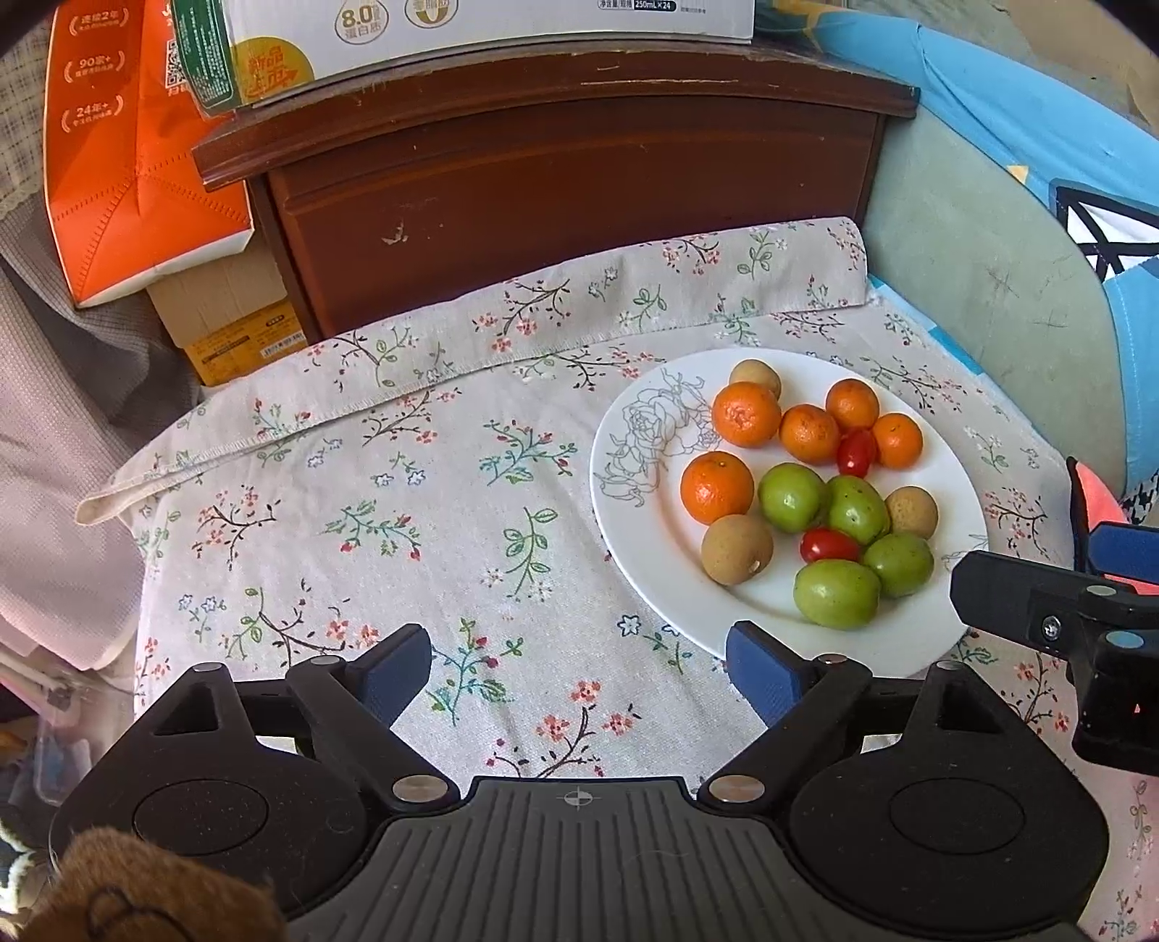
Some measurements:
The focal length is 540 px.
- Ignoring the half of the frame that the green fruit at (834, 593) is in, which half remains to look at, right or left?
- left
- Going by the picture, should the dark wooden headboard at (404, 188) be shifted left or right to make it less off-centre?
- right
- If you pull the green fruit at (834, 593) toward the centre of the photo, on which side of it are you, left or right?
- left
- Laying a cloth over one half of the frame, right or left, which half leaves the part of the dark wooden headboard at (404, 188) covered?
- left
